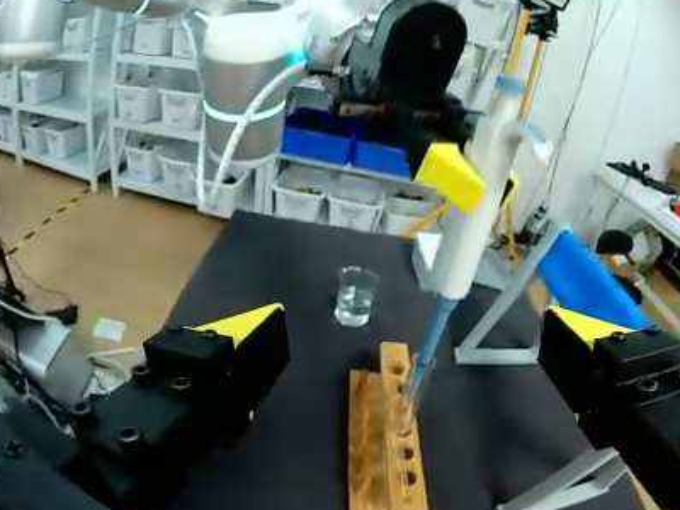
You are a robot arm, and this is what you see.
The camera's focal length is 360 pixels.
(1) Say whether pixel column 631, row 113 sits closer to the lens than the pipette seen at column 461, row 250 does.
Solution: nope
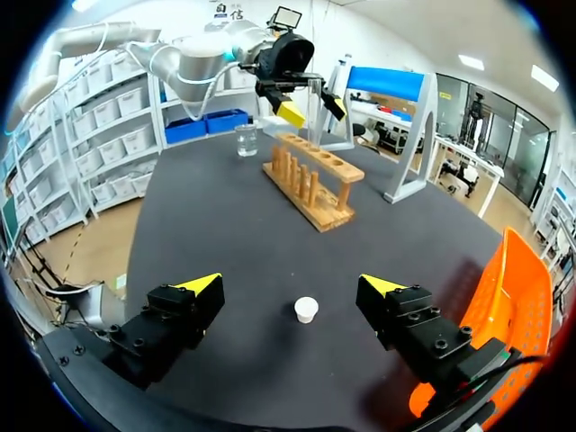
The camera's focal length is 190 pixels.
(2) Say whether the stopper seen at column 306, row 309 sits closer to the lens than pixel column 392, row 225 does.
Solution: yep
